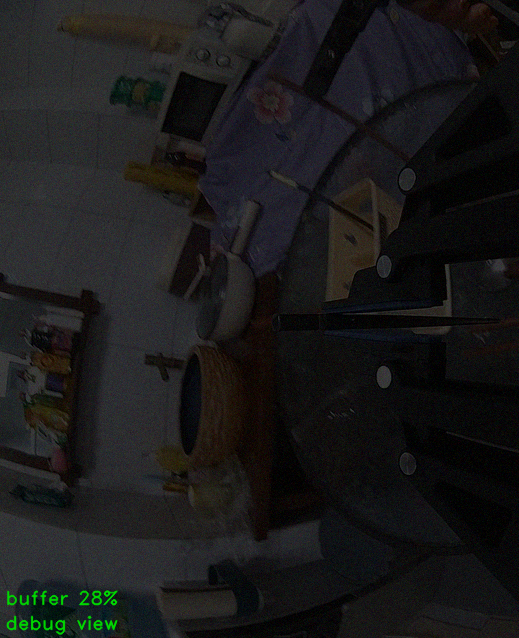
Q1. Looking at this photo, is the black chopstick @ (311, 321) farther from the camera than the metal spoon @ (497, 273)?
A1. No

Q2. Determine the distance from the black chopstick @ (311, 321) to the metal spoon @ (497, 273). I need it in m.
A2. ~0.273m

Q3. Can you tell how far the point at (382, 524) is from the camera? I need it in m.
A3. ~0.305m

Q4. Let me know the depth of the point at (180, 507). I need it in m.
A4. ~0.812m

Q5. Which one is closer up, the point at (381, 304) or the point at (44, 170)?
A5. The point at (381, 304)

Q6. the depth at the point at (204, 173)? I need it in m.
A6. ~1.073m

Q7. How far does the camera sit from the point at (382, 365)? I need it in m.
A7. ~0.082m

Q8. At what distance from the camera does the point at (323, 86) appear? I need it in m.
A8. ~0.143m

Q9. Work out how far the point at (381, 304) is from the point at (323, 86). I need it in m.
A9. ~0.169m

